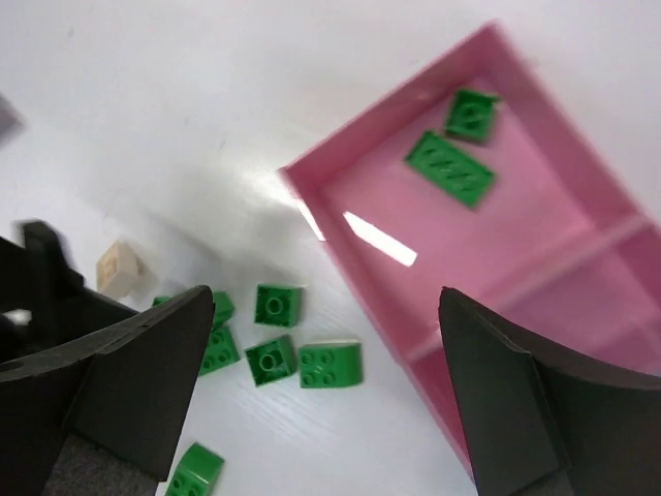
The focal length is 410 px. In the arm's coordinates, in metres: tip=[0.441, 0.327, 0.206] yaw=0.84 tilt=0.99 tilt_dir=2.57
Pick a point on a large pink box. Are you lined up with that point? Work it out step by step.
Large pink box: pixel (394, 242)
Spot straight below the gripper: (385, 291)
Offset right in the image ≈ 0.007 m
Offset up in the image ≈ 0.040 m
Image right, in the arm's axes = (cos(yaw), sin(yaw)) = (cos(0.84), sin(0.84)) = (0.667, 0.745)
Image up, in the arm's axes = (-sin(yaw), cos(yaw)) = (-0.745, 0.667)
Move = offset right × image right + offset up × image up = 0.007 × (0.667, 0.745) + 0.040 × (-0.745, 0.667) = (-0.025, 0.032) m
New position = tip + move = (0.441, 0.327) + (-0.025, 0.032) = (0.416, 0.359) m
Length of the move = √((-0.025)² + 0.032²) = 0.041 m
Lined up (within 0.02 m)? 0.041 ≥ 0.02, so no
